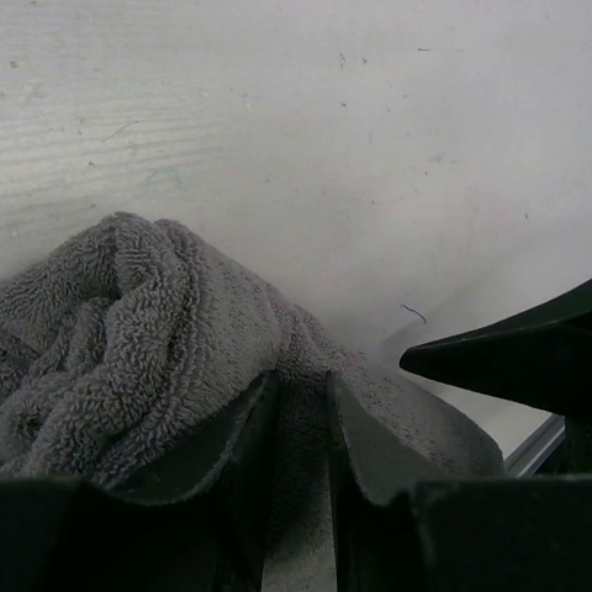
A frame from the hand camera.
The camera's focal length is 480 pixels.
The TCP must translate sideways to align with the grey towel near (x=119, y=342), by 4.4cm to the left.
